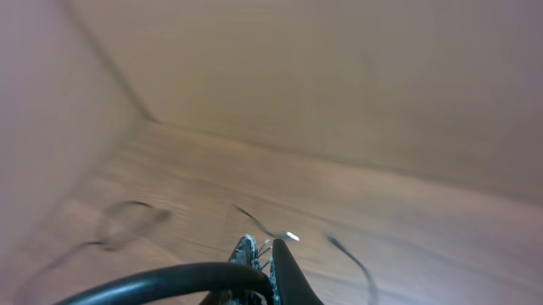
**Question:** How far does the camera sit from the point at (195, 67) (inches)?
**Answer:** Close to 27.9 inches.

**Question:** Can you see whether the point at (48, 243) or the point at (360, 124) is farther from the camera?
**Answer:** the point at (48, 243)

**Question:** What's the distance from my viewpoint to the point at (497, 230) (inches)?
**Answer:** Roughly 19.7 inches from the viewpoint.

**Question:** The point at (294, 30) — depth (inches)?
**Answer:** It's roughly 19.4 inches from the lens.

